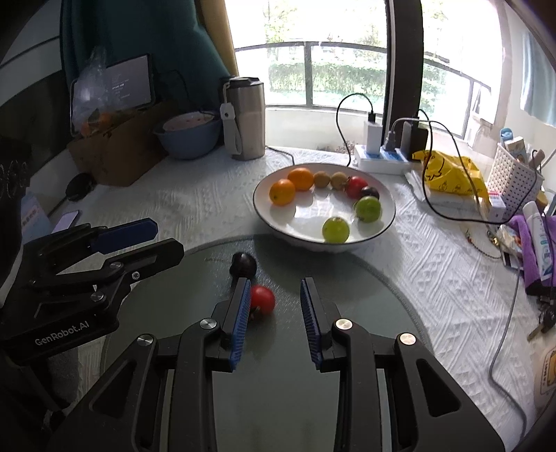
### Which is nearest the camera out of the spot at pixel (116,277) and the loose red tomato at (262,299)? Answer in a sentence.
Of the spot at pixel (116,277) and the loose red tomato at (262,299), nearest the camera position is the spot at pixel (116,277).

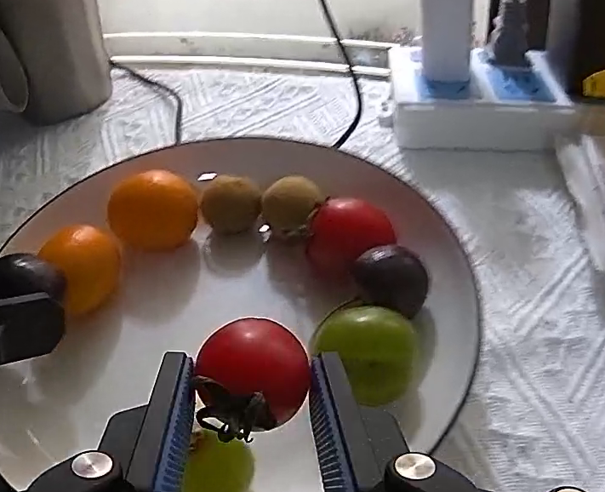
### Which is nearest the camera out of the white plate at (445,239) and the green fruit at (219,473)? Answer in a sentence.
Of the white plate at (445,239) and the green fruit at (219,473), nearest the camera position is the green fruit.

